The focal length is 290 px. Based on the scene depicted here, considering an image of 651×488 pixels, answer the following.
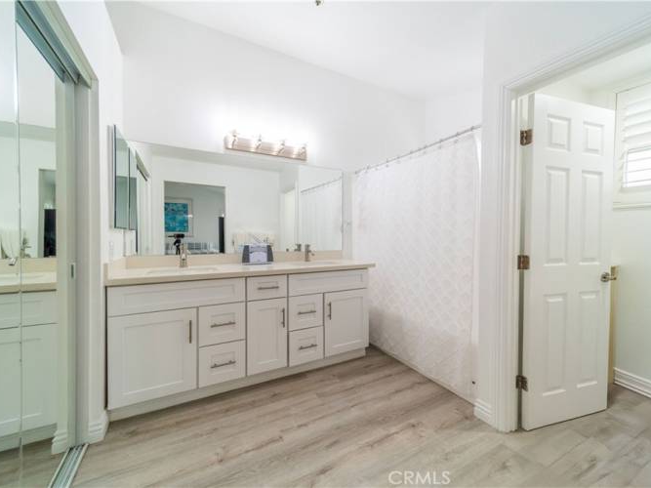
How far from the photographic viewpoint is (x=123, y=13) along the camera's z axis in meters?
2.07

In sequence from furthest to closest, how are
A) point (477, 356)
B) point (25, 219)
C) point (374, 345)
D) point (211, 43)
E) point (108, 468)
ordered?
point (374, 345) > point (211, 43) > point (477, 356) > point (108, 468) > point (25, 219)

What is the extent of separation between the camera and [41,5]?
1.03 meters

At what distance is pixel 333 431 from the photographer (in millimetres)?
1624

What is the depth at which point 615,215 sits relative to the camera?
7.03 feet

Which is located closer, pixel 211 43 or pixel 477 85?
pixel 211 43

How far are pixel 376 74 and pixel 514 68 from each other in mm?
1662

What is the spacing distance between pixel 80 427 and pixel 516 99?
2.93 meters

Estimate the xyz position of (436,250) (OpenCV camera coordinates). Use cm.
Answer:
(86, 5, 218)

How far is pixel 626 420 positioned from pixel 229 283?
2606mm

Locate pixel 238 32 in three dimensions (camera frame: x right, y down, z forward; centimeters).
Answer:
(-72, -176, 240)

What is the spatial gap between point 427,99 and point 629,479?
3.50 metres

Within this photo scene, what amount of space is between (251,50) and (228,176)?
1129 millimetres

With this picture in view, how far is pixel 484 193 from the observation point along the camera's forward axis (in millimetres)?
1694

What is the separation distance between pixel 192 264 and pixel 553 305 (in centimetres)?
252

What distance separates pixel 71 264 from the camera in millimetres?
1430

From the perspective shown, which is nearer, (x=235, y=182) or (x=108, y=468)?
(x=108, y=468)

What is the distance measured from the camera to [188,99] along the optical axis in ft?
7.59

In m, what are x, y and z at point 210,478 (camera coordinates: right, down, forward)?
(-0.53, 1.08, 1.32)

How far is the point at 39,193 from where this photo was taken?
116 centimetres

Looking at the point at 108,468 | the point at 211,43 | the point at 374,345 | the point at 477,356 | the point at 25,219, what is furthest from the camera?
the point at 374,345

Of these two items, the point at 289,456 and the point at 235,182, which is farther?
the point at 235,182

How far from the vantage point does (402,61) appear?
2646mm
